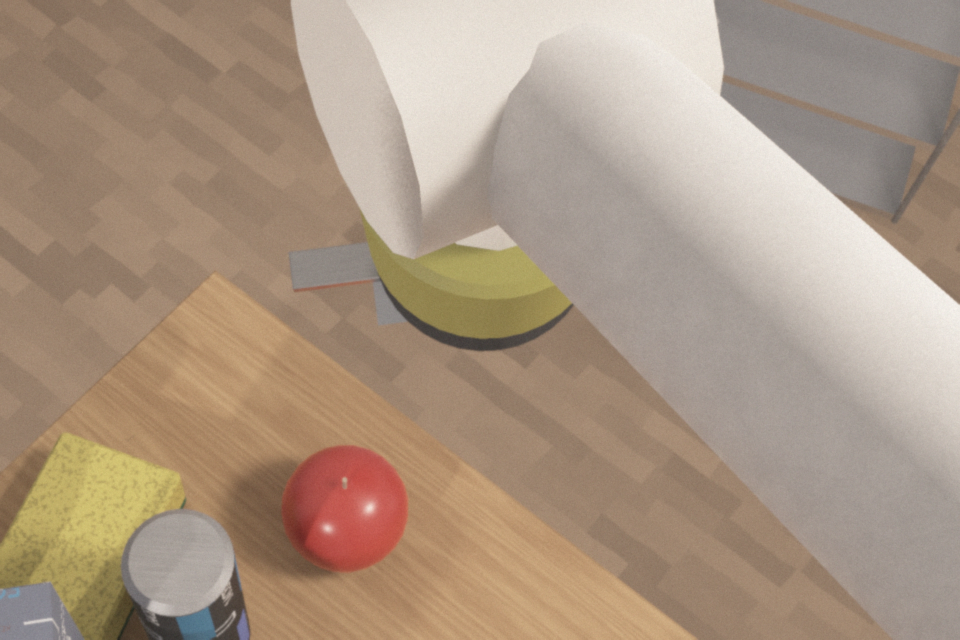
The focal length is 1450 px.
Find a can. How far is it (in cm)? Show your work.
Position in the image: (185, 578)
Edges: (128, 592), (237, 568)
Apparent span = sqrt((237 - 128)**2 + (592 - 568)**2) = 112 px
Actual span ~ 5.1 cm
Distance = focal length * actual span / apparent span = 1450 * 5.1 / 112 = 66.0 cm
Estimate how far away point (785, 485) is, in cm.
23.4
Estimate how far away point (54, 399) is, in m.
1.72
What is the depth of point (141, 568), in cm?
68.1
